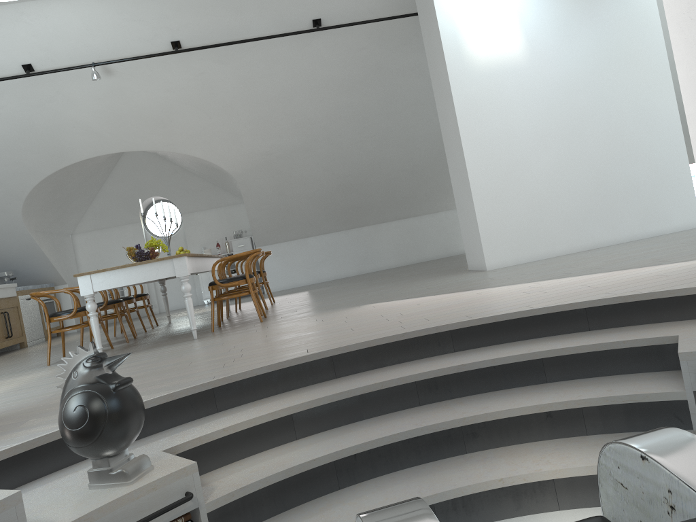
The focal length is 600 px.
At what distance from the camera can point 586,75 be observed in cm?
702

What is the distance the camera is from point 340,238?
38.7 feet

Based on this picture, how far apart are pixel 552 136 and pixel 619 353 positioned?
14.4ft

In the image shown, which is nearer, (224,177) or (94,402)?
(94,402)

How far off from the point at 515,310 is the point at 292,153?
6882mm

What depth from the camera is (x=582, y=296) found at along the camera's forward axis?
3.65m

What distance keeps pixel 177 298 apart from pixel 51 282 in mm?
2328

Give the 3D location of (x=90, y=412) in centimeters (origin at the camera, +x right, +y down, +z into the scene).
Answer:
(-97, 64, 227)

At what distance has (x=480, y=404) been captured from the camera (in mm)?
3041

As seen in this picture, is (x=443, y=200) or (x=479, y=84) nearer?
(x=479, y=84)

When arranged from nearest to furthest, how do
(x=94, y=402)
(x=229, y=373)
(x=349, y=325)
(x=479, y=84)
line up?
(x=94, y=402) < (x=229, y=373) < (x=349, y=325) < (x=479, y=84)

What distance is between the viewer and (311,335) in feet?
14.0

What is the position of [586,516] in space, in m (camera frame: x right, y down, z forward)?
(0.96, 1.11, 2.44)

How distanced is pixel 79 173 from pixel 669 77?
28.9ft

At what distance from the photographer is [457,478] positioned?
263cm

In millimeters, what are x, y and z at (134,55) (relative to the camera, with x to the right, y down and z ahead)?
(-2809, -2473, 7944)

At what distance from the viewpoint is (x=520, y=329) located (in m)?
3.54

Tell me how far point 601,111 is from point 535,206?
1.38 m

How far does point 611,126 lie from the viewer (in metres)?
7.03

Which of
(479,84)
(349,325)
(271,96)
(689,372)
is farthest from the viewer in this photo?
(271,96)

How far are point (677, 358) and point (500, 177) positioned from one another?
4.13m

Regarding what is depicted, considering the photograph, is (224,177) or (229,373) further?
(224,177)

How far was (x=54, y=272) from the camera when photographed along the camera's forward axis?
10.9 meters
